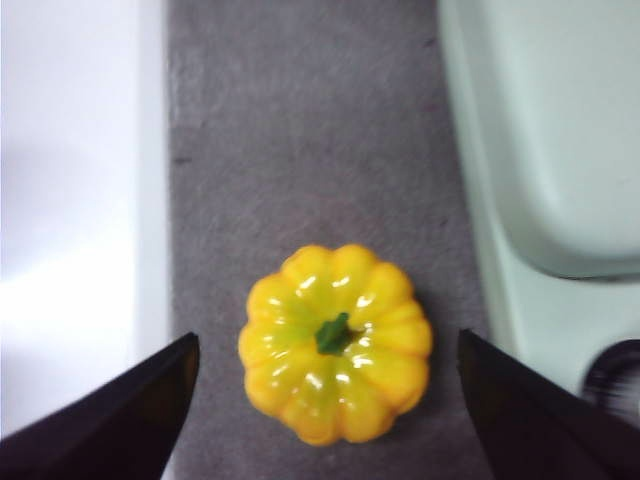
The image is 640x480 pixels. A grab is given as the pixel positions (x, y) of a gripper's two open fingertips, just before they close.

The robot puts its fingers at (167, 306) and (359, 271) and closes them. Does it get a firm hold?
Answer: No

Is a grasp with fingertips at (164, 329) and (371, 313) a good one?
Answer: No

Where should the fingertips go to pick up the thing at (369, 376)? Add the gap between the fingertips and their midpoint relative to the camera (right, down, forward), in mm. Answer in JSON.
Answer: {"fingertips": [[258, 268], [415, 420]], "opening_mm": 90, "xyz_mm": [3, 43, 190]}

